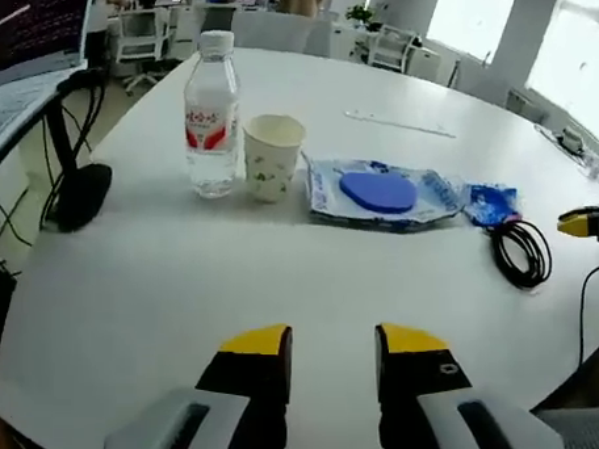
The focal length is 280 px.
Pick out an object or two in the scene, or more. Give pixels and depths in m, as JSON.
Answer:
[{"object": "round white bench", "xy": [168, 286], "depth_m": 0.220}]

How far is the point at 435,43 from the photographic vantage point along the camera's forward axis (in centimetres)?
307.1

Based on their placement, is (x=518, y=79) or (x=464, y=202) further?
(x=518, y=79)

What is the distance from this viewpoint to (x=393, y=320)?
0.226 m

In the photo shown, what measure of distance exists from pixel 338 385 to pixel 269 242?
0.148 metres

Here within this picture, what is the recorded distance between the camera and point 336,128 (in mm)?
478

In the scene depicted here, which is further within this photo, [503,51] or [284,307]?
[503,51]

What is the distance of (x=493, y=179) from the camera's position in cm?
45.3

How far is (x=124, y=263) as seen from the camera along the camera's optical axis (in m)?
0.226

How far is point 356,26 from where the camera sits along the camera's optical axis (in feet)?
9.259

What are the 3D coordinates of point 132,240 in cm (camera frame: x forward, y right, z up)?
(24.4, -17.0, -1.9)

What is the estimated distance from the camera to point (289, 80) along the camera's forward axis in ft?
2.123

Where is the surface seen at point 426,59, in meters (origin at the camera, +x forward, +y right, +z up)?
(2.725, 1.519, 2.034)

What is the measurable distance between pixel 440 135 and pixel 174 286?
601mm

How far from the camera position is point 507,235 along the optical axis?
31.9cm

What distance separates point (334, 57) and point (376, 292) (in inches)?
130.62

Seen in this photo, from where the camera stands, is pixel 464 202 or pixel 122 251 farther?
pixel 464 202

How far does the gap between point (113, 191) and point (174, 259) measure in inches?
5.59
